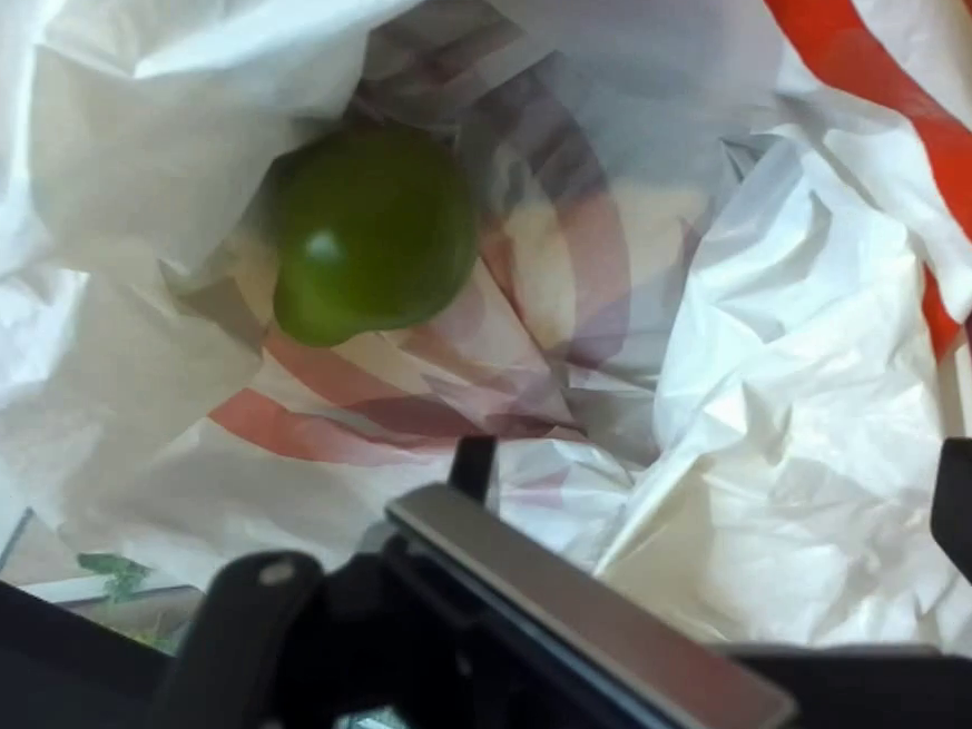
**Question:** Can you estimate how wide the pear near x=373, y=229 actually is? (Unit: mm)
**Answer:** roughly 68 mm

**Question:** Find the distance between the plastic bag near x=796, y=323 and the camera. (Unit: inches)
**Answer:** 10.6 in.

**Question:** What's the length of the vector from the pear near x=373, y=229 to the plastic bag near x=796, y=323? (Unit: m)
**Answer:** My estimate is 0.139 m.

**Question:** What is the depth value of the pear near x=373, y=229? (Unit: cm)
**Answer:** It's about 24.9 cm away.

